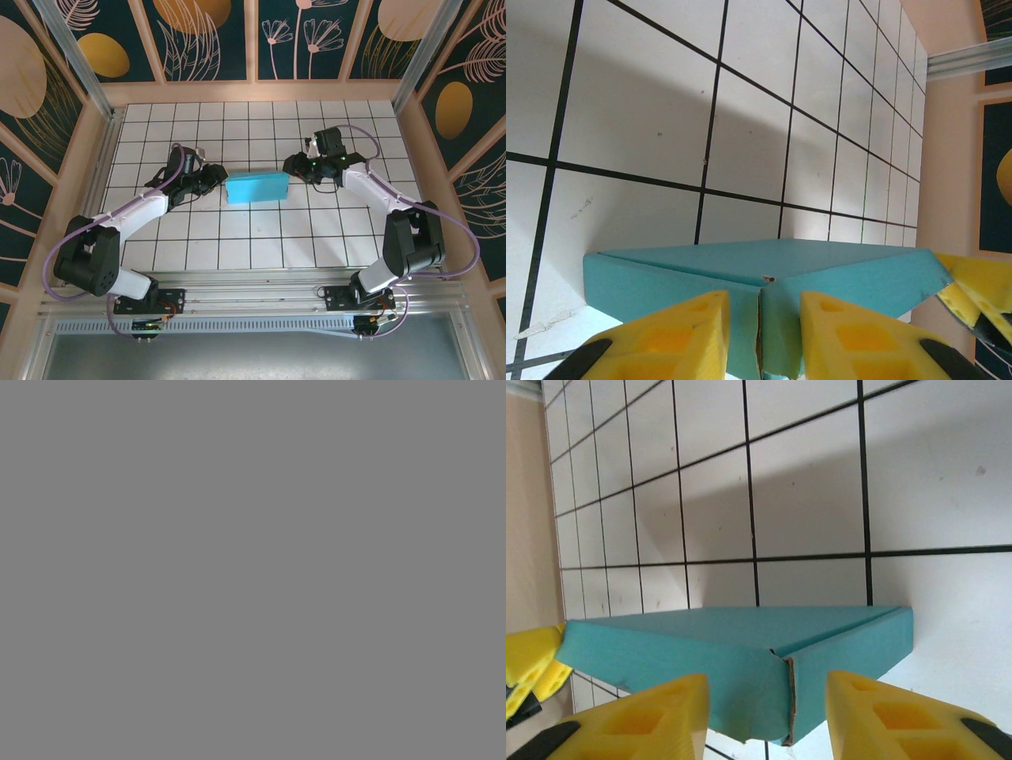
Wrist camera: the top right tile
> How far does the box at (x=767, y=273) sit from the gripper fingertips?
0.6 in
